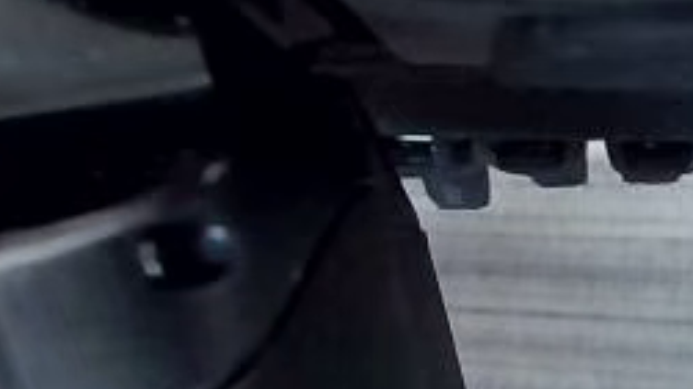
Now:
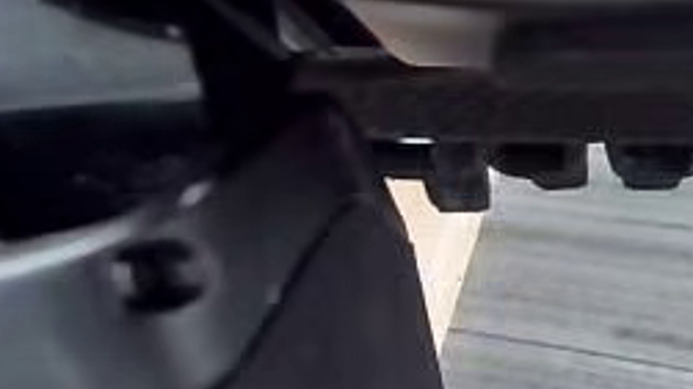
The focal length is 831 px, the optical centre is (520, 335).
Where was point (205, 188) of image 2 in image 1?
on the gripper
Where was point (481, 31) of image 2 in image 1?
on the gripper
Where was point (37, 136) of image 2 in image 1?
on the gripper
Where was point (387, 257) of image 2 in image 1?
on the gripper
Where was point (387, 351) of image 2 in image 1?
on the gripper
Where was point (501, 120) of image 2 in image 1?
on the gripper
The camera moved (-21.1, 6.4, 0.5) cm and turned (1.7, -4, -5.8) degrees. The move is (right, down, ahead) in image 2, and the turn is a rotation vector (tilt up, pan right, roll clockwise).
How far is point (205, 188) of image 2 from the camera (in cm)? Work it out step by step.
Match in image 1: it moves with the camera, so can't triangulate
Depth by eye ~ 5.2 cm
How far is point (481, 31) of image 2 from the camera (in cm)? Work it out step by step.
Match in image 1: it moves with the camera, so can't triangulate
Depth by eye ~ 6.0 cm
